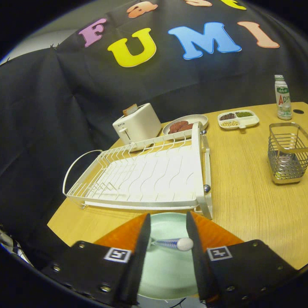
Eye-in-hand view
Depth comparison of the dish rack at <149, 175> and the table at <256, 205>: the farther is the dish rack.
The image puts the spot at <113, 107> at a depth of 86.5 cm.
The z-distance from the camera to the orange mat at <213, 233> is 8.5 cm.
The spot at <176, 60> lies at roughly 58.6 cm from the camera.
Of the pair the spot at <259, 171> and the spot at <142, 151>, the one farther out is the spot at <142, 151>.
The distance from the dish rack at <149, 175> to the spot at <113, 107> is 69.3 cm.
A string stretched from the orange mat at <213, 233> to the table at <256, 205> would measure 15.1 cm.
